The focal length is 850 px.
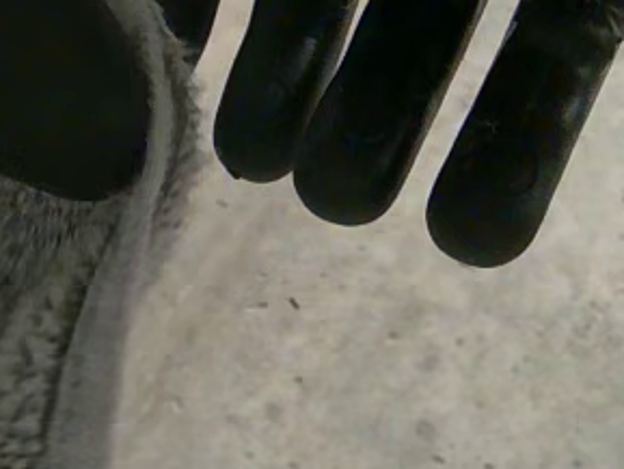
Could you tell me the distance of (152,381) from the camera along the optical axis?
0.62 metres

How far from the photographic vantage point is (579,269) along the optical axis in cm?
61.2

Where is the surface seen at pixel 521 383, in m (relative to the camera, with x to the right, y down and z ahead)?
(0.140, 0.101, 0.591)

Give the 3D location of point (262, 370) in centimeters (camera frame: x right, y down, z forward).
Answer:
(-3.6, 9.8, 61.1)

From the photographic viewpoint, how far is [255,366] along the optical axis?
0.61 metres

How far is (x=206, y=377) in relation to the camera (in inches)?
24.19

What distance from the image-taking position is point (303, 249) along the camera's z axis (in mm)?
639

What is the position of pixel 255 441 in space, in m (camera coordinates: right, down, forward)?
(-0.040, 0.146, 0.596)

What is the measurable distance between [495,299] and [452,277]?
0.109ft

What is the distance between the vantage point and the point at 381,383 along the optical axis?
60.1 cm

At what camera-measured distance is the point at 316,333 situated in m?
0.62

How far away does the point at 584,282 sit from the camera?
60.9 centimetres

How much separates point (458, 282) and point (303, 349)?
0.395ft

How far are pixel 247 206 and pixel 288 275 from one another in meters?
0.07

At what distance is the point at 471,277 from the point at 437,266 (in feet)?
0.08

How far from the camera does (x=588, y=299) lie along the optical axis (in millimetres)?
605

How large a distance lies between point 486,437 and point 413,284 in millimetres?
117
